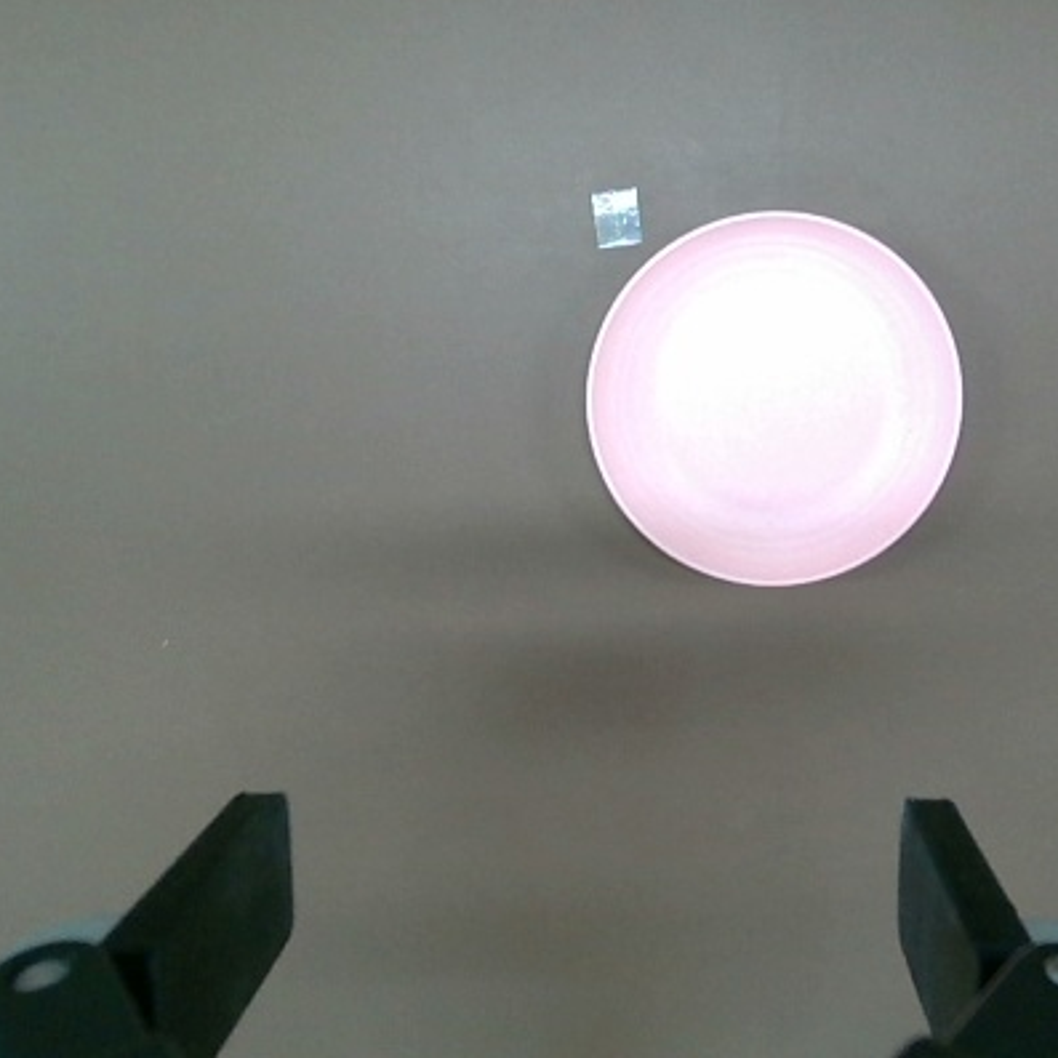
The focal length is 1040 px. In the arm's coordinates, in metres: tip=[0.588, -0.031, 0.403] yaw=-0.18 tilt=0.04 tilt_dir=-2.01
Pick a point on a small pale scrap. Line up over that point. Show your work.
Small pale scrap: at (616, 206)
Going straight down, the gripper lands at: (653, 451)
Gap right in the image ≈ -0.018 m
Gap up in the image ≈ 0.131 m
Image right, in the arm's axes = (cos(yaw), sin(yaw)) = (cos(-0.18), sin(-0.18)) = (0.984, -0.179)
Image up, in the arm's axes = (-sin(yaw), cos(yaw)) = (0.179, 0.984)
Move = gap right * image right + gap up * image up = -0.018 * (0.984, -0.179) + 0.131 * (0.179, 0.984) = (0.006, 0.132) m
Goal = tip + move = (0.588, -0.031) + (0.006, 0.132) = (0.594, 0.101) m
Distance to move = sqrt(0.006^2 + 0.132^2) = 0.132 m
Lined up already (within 0.02 m)? 0.132 >= 0.02, so no
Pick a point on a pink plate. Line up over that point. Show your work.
Pink plate: at (776, 379)
Going straight down, the gripper lands at: (653, 451)
Gap right in the image ≈ 0.067 m
Gap up in the image ≈ 0.037 m
Image right, in the arm's axes = (cos(yaw), sin(yaw)) = (cos(-0.18), sin(-0.18)) = (0.984, -0.179)
Image up, in the arm's axes = (-sin(yaw), cos(yaw)) = (0.179, 0.984)
Move = gap right * image right + gap up * image up = 0.067 * (0.984, -0.179) + 0.037 * (0.179, 0.984) = (0.073, 0.024) m
Goal = tip + move = (0.588, -0.031) + (0.073, 0.024) = (0.661, -0.007) m
Distance to move = sqrt(0.073^2 + 0.024^2) = 0.077 m
Lined up already (within 0.02 m)? 0.077 >= 0.02, so no
